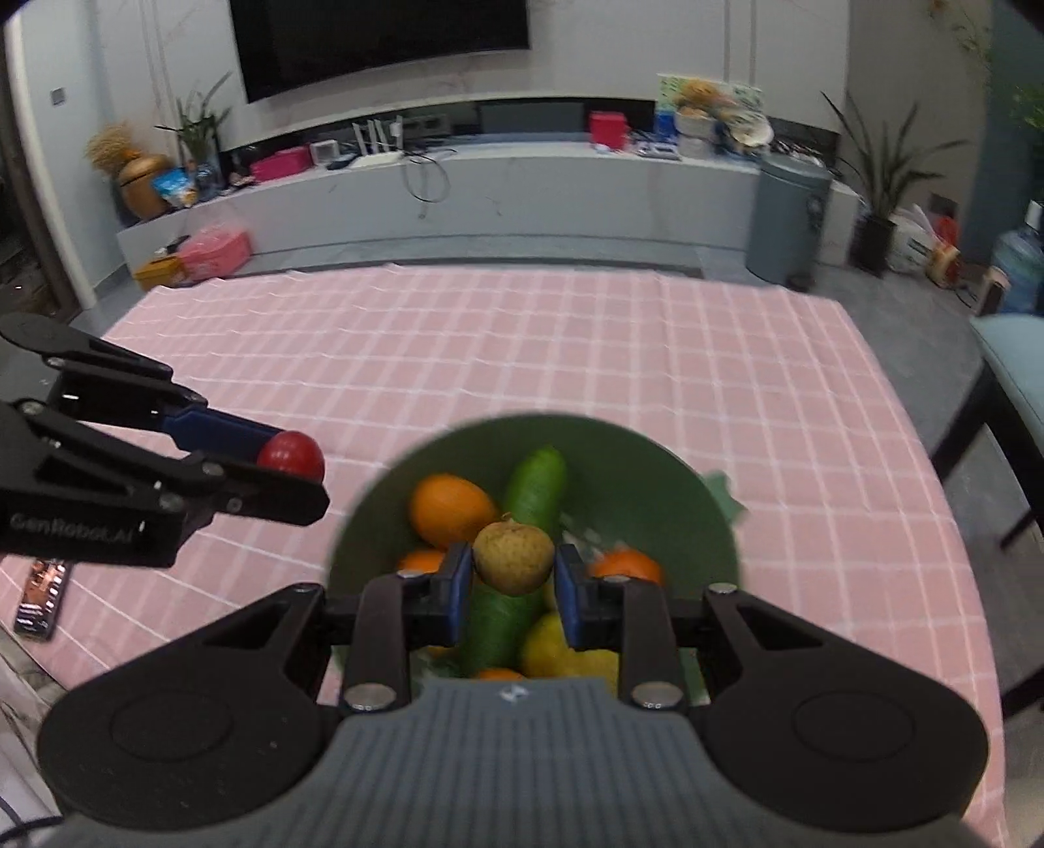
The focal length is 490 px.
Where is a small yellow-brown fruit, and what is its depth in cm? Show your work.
Pixel: (514, 558)
Endpoints: (495, 589), (527, 524)
Size in the image = √((527 − 495)² + (589 − 524)²) = 72 px
True size ≈ 2.1 cm
Distance from the camera = focal length × true size ÷ size in the image = 490 × 2.1 ÷ 72 = 14.3 cm
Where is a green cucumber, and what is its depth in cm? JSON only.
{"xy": [536, 486], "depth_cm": 26.2}
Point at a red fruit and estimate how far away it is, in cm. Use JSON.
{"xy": [291, 454], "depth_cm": 16.1}
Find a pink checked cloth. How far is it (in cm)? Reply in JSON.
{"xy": [555, 346], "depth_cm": 45.6}
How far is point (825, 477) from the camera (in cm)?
32.3
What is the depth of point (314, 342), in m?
0.498
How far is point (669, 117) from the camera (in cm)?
141.6
